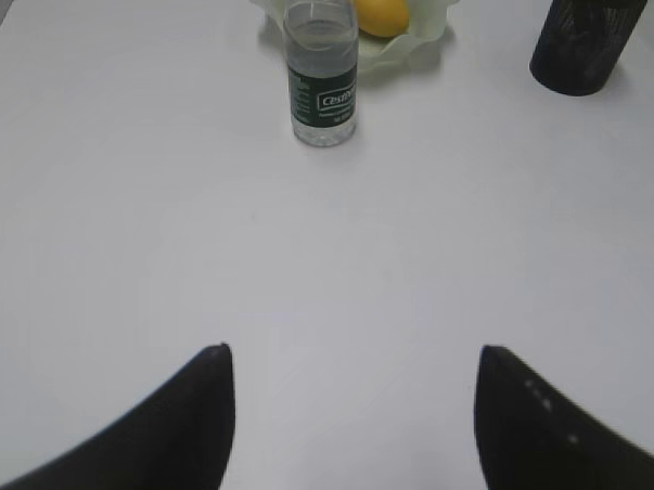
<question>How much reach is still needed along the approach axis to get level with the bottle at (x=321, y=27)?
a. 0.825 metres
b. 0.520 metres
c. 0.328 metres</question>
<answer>c</answer>
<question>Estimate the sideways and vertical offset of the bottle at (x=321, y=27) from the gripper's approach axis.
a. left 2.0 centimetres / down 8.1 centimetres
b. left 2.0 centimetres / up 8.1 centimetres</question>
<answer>b</answer>
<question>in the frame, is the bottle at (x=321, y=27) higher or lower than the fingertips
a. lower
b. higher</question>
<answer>b</answer>
